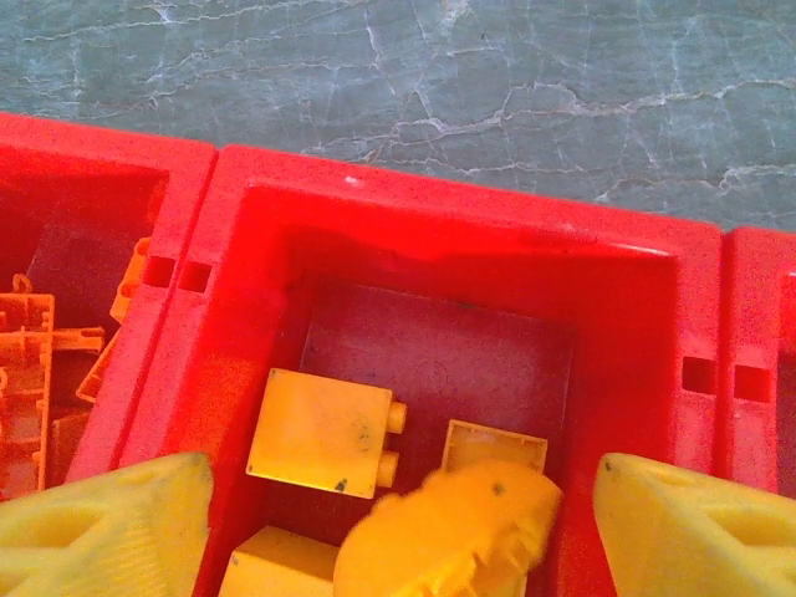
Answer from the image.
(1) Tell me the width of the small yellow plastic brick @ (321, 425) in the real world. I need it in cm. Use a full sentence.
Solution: The width of the small yellow plastic brick @ (321, 425) is 3.8 cm.
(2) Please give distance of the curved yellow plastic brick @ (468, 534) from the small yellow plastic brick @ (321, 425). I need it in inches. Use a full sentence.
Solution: The distance from the curved yellow plastic brick @ (468, 534) to the small yellow plastic brick @ (321, 425) is 2.0 in.
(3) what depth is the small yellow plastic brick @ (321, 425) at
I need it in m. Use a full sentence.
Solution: The range from the camera to the small yellow plastic brick @ (321, 425) is 0.143 m.
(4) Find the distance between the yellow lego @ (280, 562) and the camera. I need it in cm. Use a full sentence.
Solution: From where the picture was taken, the yellow lego @ (280, 562) is about 13.7 cm away.
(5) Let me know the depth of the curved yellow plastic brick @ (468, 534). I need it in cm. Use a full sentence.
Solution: The curved yellow plastic brick @ (468, 534) lies at roughly 12.5 cm from the camera.
